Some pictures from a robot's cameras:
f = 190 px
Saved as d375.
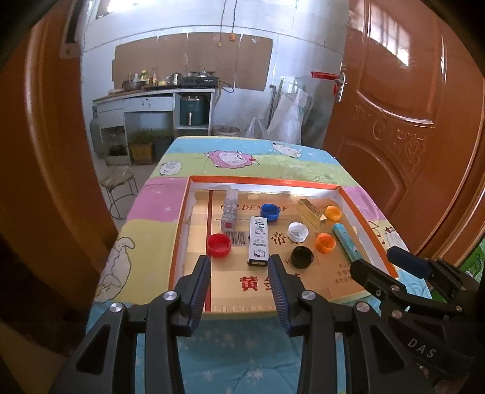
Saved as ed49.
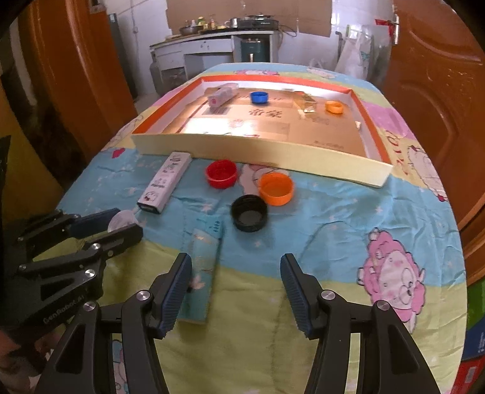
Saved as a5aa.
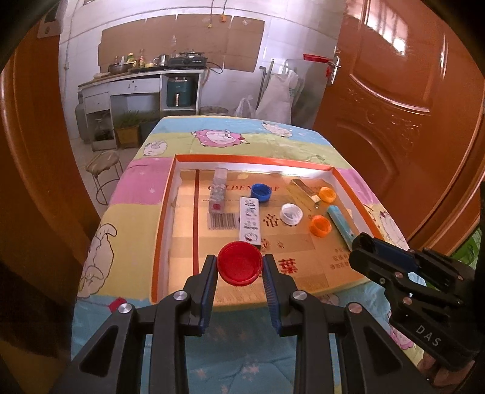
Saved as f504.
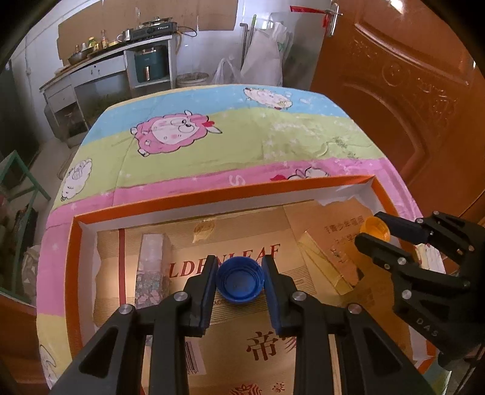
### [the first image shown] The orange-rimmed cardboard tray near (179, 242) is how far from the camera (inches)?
about 8.5 in

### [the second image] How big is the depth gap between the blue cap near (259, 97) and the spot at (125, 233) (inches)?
about 5.9 in

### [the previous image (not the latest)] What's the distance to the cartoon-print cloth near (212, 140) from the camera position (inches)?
about 15.7 in

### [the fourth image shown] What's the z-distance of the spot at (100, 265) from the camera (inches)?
about 4.8 in

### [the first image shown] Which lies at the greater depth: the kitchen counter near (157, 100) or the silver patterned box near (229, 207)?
the kitchen counter

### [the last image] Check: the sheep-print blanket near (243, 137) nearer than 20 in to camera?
yes

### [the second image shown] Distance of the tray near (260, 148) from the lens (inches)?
about 7.1 in

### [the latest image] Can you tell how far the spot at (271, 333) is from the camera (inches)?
about 4.3 in

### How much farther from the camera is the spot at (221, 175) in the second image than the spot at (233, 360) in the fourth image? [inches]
3.6 in

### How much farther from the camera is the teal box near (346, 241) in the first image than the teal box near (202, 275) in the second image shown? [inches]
5.2 in

